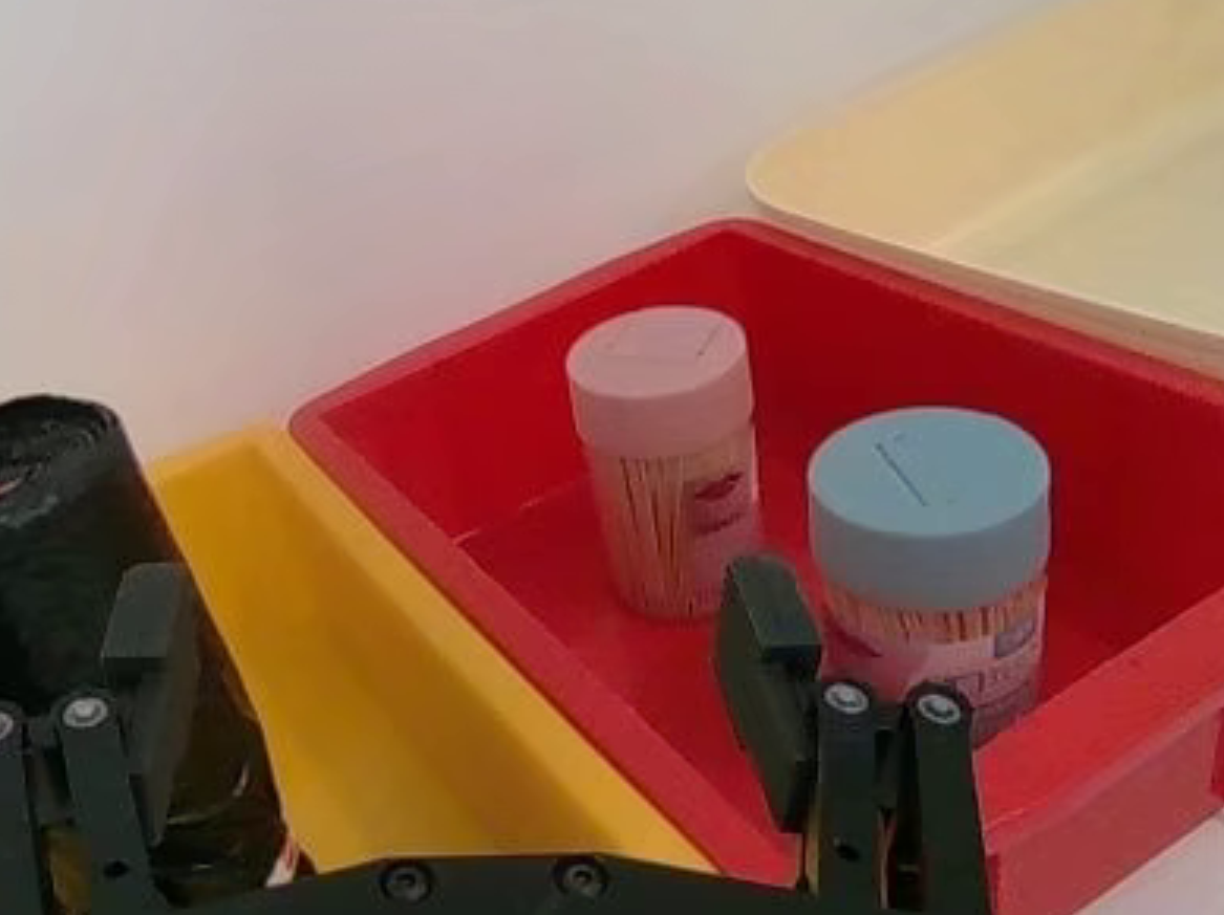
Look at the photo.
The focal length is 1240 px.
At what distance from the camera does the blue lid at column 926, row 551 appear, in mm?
271mm
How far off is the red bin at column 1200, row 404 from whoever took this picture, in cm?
32cm
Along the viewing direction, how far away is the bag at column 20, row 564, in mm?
186mm
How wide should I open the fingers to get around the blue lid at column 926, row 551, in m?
0.05m
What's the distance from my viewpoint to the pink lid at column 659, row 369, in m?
0.36m
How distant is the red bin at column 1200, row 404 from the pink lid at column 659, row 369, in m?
0.14m
